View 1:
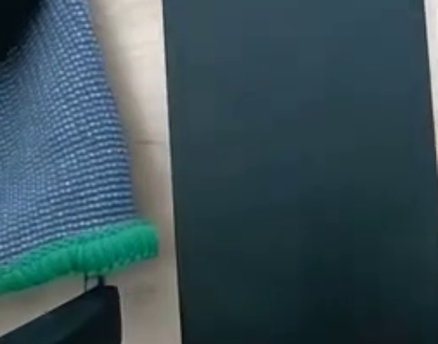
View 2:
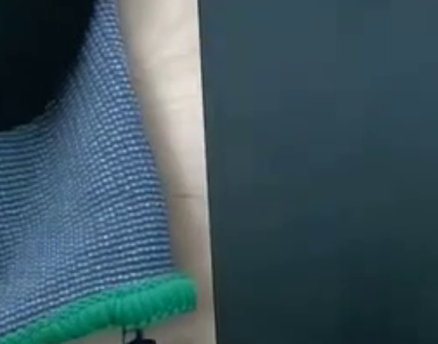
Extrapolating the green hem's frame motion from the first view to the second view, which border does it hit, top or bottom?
bottom
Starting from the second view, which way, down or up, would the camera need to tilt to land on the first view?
down
